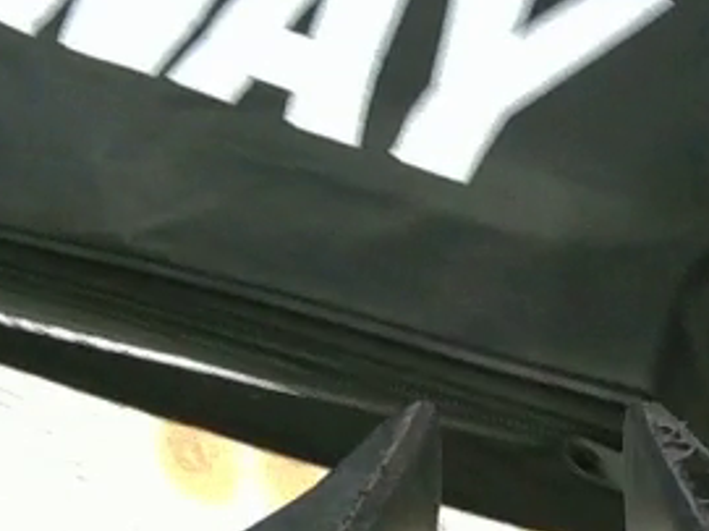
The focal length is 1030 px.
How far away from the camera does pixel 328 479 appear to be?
0.116m

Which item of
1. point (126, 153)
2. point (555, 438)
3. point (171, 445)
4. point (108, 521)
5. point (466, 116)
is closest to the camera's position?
point (555, 438)

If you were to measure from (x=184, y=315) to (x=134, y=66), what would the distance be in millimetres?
57

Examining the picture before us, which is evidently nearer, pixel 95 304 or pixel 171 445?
pixel 95 304

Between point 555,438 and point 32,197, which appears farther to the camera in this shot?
point 32,197

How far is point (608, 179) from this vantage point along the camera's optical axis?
190 mm

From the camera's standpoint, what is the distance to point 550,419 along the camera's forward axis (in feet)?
0.605

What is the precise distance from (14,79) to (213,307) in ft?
0.239

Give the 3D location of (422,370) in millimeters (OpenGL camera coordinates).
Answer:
(13, -20, -200)

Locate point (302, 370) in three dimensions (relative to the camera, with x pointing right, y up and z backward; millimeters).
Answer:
(-10, -22, -217)

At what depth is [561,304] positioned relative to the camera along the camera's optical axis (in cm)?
18.9

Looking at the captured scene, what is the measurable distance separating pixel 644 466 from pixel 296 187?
11.7cm

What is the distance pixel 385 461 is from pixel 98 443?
28.8cm

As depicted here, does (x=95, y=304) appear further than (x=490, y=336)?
Yes

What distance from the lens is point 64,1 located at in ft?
0.813

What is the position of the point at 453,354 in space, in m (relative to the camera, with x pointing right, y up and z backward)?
(0.019, -0.017, -0.197)

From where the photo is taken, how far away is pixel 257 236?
0.227 metres

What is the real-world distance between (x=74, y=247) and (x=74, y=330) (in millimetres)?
19

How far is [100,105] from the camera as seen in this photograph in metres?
0.244

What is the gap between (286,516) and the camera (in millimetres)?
104

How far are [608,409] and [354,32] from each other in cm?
9.5

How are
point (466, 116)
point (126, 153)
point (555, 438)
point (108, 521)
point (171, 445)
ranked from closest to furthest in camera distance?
point (555, 438), point (466, 116), point (126, 153), point (171, 445), point (108, 521)

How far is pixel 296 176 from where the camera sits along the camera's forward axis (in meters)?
0.223
